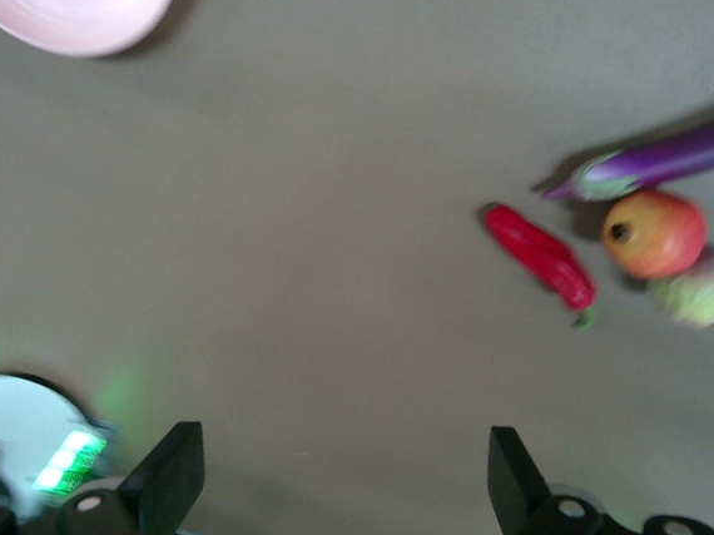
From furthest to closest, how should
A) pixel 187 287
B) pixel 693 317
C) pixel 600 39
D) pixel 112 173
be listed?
pixel 187 287 → pixel 112 173 → pixel 693 317 → pixel 600 39

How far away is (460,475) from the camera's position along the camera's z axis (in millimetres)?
647

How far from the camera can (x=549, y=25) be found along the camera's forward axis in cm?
37.3

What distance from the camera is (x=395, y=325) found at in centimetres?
53.0

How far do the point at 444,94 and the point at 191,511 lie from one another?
0.691 metres

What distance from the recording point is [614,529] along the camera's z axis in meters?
0.102

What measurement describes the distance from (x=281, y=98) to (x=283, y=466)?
19.12 inches

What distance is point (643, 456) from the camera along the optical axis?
0.603 metres

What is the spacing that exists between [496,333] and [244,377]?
0.984 feet

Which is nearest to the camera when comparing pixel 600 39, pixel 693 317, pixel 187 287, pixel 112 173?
pixel 600 39

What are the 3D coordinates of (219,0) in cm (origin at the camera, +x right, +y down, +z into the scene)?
(-10.8, -21.0, 38.5)

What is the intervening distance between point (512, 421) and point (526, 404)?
32 mm

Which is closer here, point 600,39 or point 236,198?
point 600,39

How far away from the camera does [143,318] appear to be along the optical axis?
1.817 ft

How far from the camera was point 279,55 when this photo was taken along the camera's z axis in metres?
0.402

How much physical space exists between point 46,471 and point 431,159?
1.877 feet

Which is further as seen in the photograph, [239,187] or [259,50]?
[239,187]

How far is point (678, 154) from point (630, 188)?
0.141 ft

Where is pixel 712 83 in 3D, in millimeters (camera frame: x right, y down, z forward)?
(291, -151, 383)

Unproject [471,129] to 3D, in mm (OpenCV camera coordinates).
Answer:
(100, -120, 418)

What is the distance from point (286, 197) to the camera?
18.32 inches

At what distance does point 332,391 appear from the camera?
58.7 cm

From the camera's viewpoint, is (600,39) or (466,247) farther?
(466,247)
